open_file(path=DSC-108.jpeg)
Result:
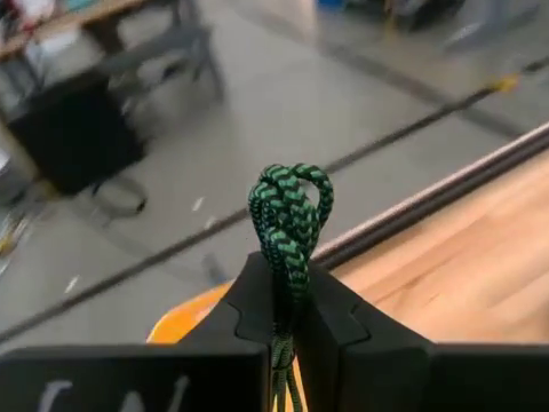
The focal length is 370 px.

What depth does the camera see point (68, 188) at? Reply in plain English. About 2.01m from the camera.
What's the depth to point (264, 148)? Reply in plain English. Around 2.15m.
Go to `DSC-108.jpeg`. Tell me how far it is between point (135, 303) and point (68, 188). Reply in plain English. It's about 0.91m.
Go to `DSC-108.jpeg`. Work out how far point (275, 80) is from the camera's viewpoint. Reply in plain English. Somewhere near 2.72m.
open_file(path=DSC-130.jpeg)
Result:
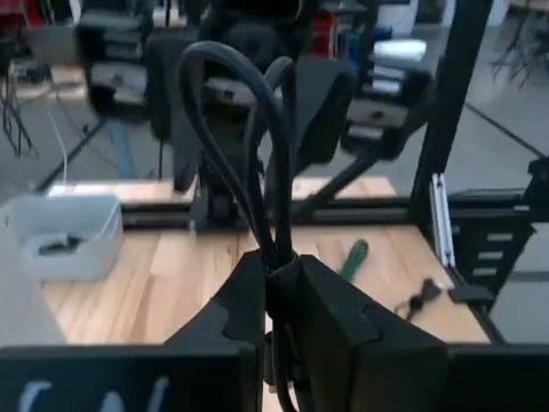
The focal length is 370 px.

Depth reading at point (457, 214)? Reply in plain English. 0.71m or so.
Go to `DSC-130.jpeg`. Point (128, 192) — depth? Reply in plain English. The camera is 0.77m from point (128, 192).
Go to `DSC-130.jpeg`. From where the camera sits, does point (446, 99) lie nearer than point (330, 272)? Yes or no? no
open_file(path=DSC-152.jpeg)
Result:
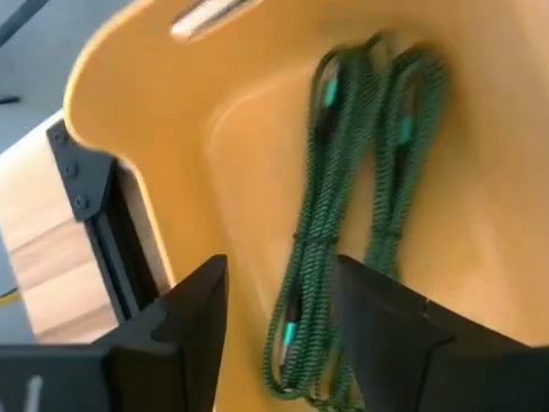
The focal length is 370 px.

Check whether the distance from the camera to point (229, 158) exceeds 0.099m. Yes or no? yes
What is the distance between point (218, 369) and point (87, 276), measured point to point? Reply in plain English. 0.20m or so.
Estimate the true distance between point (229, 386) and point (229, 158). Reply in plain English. Somewhere around 0.11m.
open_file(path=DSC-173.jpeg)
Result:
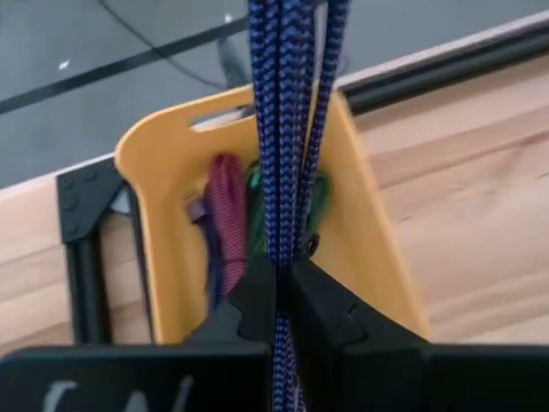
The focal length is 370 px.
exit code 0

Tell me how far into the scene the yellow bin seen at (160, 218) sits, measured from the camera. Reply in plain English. Roughly 0.27m.
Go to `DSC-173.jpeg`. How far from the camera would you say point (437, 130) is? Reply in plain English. Looks like 0.30m.
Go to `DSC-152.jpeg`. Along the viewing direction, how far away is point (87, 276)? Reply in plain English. Estimated at 0.25m.
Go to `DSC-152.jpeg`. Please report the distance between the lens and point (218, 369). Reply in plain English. 0.09m from the camera.
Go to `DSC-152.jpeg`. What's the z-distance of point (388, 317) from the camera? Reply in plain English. Estimated at 0.07m.
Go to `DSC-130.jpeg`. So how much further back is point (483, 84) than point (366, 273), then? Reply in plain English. Point (483, 84) is farther by 3.83m.
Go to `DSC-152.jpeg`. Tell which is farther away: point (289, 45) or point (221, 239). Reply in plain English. I'd go with point (221, 239).
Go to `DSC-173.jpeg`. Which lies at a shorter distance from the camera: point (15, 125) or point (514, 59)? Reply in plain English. Pretty sure it's point (514, 59).
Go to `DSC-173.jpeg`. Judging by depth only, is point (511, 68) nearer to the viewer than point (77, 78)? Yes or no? yes
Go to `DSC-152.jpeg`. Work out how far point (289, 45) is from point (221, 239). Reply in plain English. Somewhere around 0.10m.
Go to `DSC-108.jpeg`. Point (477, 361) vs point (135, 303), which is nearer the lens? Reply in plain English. That would be point (477, 361).
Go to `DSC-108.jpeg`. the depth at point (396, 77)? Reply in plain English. 2.43m or so.
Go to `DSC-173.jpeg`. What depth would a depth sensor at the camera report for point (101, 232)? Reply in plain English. 0.30m or so.
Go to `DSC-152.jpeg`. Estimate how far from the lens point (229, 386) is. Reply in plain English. The depth is 0.17m.
